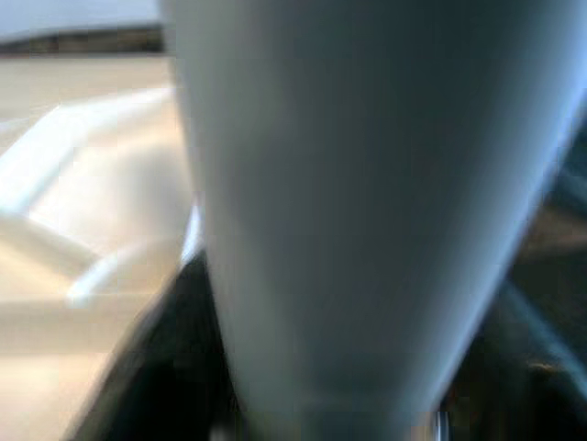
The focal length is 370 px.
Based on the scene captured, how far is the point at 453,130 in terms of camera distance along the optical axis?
0.147 feet

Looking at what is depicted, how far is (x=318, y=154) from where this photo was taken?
0.155 feet

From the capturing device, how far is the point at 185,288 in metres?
0.063

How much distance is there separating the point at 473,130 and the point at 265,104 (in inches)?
1.02

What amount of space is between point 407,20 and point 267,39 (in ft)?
0.052

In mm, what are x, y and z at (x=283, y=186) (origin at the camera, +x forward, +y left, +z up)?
(51, 1, 4)

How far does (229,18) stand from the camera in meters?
0.044

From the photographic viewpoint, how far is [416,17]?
0.039m

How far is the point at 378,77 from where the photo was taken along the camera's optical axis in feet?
0.137

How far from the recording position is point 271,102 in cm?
4.6

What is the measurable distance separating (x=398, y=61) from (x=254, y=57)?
17mm

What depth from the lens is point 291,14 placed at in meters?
0.041

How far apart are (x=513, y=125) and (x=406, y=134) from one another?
14 millimetres

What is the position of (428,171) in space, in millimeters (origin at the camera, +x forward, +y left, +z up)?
(47, -17, 6)

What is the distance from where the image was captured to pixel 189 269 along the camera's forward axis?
6.7cm

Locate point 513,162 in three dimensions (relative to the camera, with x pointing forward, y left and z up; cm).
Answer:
(5.0, -3.0, 0.7)
